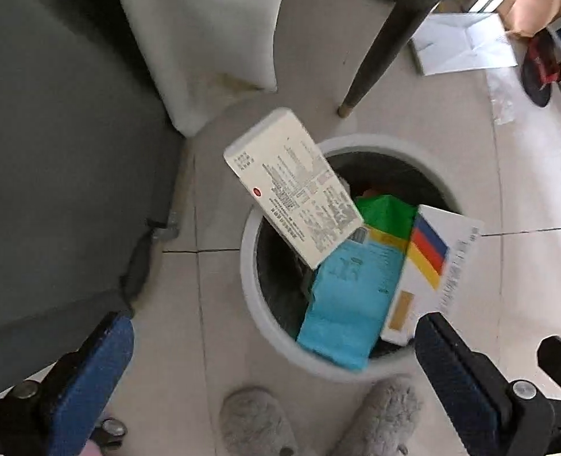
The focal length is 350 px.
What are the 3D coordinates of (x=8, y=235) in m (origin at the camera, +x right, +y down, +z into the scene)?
(-0.206, 0.008, 0.210)

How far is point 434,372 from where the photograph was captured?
9.2 cm

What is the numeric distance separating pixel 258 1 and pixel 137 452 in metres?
0.78

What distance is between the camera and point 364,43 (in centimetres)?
58.0

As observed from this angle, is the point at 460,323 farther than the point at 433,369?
Yes

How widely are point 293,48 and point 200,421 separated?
2.325 ft

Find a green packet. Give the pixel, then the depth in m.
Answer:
(385, 215), 0.355 m

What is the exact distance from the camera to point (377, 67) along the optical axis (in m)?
0.36

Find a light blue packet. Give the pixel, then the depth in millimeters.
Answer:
(350, 301), 349 millimeters

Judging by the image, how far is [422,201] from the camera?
371mm

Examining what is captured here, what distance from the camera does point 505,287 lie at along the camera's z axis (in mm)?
600

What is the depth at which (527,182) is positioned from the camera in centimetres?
59.6

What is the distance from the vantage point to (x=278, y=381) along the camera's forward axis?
581 millimetres

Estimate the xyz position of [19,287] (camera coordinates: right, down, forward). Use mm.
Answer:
(-219, 53, 235)

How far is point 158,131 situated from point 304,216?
25.4cm

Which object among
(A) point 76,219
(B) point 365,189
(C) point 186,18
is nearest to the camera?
(C) point 186,18

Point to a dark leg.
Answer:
[376, 54]

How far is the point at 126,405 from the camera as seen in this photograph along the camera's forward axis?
1.890 feet

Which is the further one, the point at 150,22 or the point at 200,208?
the point at 200,208

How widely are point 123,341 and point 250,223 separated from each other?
226mm

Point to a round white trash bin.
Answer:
(254,283)
